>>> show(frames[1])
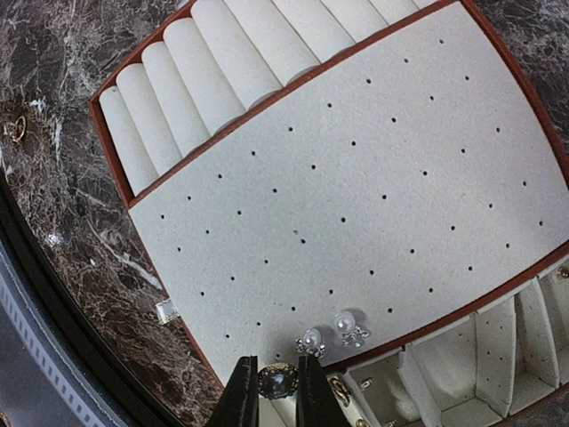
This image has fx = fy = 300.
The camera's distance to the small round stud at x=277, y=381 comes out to 8 cm.
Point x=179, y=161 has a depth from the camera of 11 cm.
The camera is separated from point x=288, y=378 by 8 cm.
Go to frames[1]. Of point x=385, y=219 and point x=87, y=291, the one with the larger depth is point x=87, y=291.
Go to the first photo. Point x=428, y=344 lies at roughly 10 cm from the camera.
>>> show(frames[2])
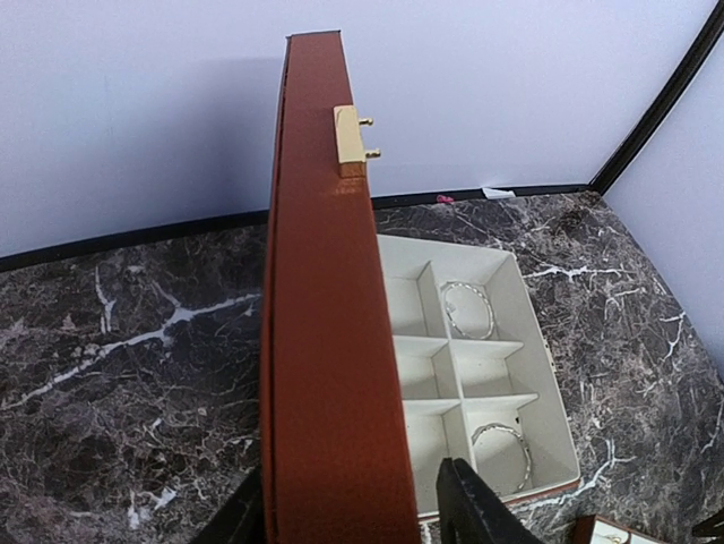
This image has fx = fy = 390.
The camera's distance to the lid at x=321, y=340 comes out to 8 cm.
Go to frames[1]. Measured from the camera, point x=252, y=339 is 10 cm away.
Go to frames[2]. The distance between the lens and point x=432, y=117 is 40 cm.
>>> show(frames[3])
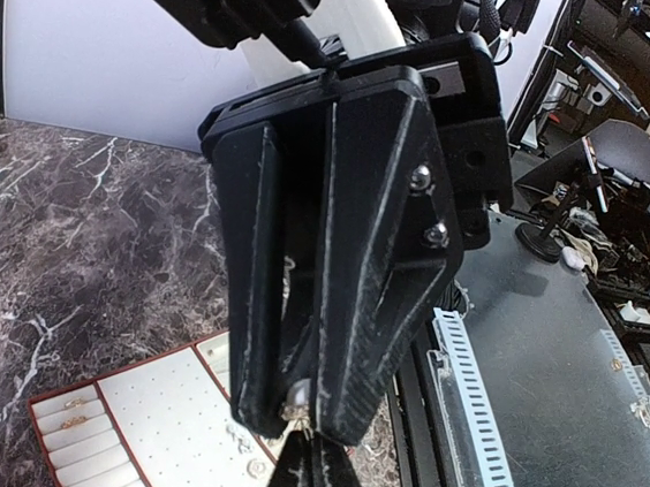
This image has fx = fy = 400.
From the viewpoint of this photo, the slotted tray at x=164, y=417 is 26 cm away.
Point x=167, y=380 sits 29 cm from the camera.
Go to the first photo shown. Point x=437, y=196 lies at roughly 8 cm from the camera.
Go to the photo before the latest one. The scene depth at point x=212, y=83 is 27 cm.
